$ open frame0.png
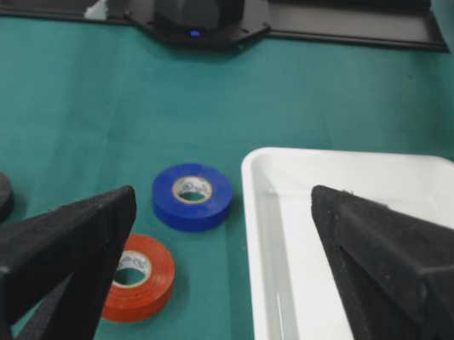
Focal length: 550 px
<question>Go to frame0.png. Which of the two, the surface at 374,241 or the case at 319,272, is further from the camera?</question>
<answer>case at 319,272</answer>
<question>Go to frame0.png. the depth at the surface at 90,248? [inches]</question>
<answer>4.7</answer>
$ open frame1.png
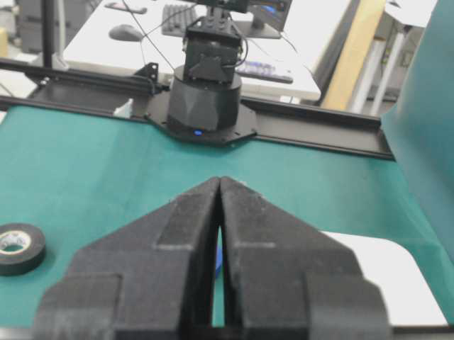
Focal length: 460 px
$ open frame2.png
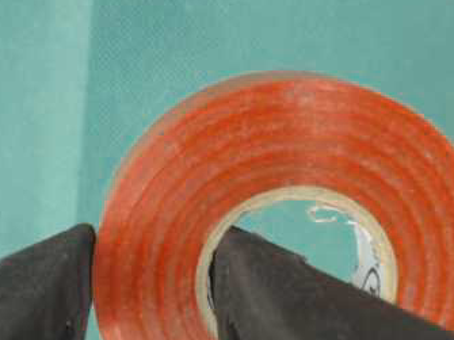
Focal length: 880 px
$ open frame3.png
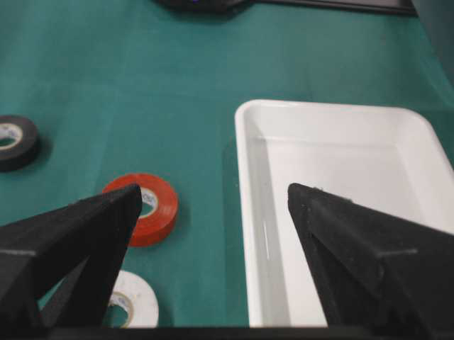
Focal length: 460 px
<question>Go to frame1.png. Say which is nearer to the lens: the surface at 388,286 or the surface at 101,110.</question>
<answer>surface at 388,286</answer>
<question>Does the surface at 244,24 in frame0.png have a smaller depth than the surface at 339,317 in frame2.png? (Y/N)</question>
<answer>N</answer>
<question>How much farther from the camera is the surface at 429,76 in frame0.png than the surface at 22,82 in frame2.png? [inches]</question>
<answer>18.9</answer>
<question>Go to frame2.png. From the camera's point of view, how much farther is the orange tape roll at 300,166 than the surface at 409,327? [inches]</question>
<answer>2.1</answer>
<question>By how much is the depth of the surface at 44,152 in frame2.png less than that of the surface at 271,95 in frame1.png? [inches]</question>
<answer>36.1</answer>
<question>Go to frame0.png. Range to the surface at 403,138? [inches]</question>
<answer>24.8</answer>
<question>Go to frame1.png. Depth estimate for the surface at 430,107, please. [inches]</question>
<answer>28.3</answer>
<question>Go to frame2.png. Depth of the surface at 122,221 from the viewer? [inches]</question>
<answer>5.9</answer>
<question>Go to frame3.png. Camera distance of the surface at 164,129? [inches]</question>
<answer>20.3</answer>
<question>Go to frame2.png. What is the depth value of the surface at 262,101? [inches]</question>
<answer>5.9</answer>
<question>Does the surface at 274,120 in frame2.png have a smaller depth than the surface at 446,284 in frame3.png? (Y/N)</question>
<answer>N</answer>
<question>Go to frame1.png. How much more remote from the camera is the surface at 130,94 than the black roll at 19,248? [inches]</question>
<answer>15.4</answer>
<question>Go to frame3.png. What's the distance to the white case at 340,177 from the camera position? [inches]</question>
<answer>19.6</answer>
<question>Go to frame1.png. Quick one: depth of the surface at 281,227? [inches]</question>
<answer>4.0</answer>
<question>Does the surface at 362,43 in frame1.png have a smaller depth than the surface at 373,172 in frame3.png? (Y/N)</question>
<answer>N</answer>
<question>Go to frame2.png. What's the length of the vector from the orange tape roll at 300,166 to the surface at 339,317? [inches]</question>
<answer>2.1</answer>
